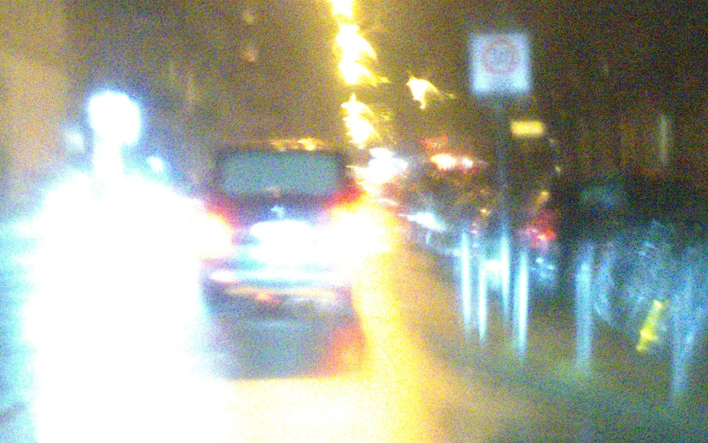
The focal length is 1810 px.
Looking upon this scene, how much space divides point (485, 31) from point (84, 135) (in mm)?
36004

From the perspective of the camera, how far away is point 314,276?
19994mm

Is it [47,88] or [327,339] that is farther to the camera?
[47,88]

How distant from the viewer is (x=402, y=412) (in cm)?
1185

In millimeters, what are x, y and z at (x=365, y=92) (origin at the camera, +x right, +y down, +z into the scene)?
(121, -1313, 18549)

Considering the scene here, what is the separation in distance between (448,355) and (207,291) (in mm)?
4723

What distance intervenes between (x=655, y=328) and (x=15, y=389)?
5214 millimetres

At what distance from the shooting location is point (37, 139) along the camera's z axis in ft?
163

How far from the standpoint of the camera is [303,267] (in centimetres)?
1997

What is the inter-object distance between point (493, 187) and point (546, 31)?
167 cm

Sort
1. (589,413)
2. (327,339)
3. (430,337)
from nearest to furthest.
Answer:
(589,413) < (430,337) < (327,339)

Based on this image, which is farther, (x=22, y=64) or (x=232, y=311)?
(x=22, y=64)

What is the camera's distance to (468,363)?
15277 mm

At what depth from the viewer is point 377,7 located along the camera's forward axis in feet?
61.4

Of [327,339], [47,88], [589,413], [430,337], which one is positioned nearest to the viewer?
[589,413]

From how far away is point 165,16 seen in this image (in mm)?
71564

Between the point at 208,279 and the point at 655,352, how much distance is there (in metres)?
6.48

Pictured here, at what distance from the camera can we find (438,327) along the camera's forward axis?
18249mm

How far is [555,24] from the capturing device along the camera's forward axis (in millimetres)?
18417

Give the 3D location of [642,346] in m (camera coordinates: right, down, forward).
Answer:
(2.34, 1.01, 14.73)

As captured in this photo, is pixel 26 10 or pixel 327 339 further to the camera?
pixel 26 10

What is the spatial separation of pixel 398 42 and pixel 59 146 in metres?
35.7

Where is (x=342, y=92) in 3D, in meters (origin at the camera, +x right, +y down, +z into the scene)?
(-0.12, -1.31, 18.45)
